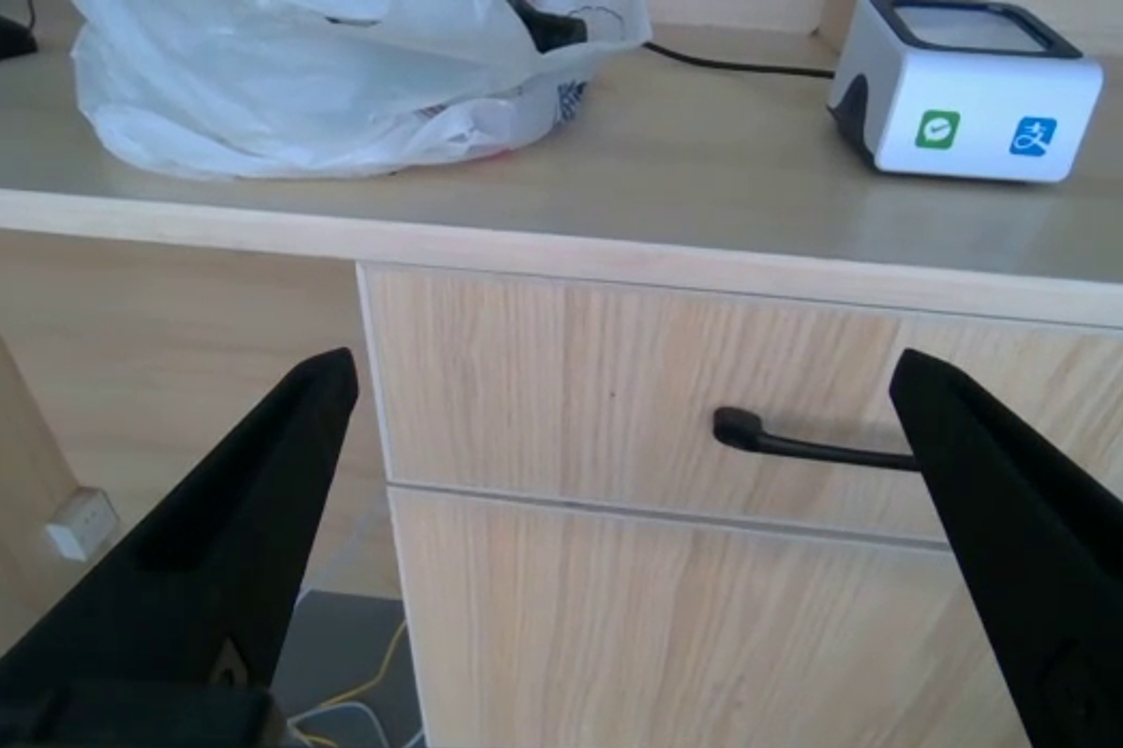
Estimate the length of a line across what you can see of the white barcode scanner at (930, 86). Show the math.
Physical size ≈ 12.7 cm
Edge pixels: (835, 80), (1096, 97)
Size in the image = √((1096 - 835)² + (97 - 80)²) = 262 px
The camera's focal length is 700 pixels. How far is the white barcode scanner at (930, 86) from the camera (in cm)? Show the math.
Distance from the camera = focal length × physical size / size in the image = 700 × 12.7 / 262 = 33.9 cm
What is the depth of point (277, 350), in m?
0.91
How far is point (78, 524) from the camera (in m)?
1.10
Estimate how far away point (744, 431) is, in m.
0.32
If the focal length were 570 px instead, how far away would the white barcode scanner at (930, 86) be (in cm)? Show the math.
Distance from the camera = focal length × physical size / size in the image = 570 × 12.7 / 262 = 27.6 cm
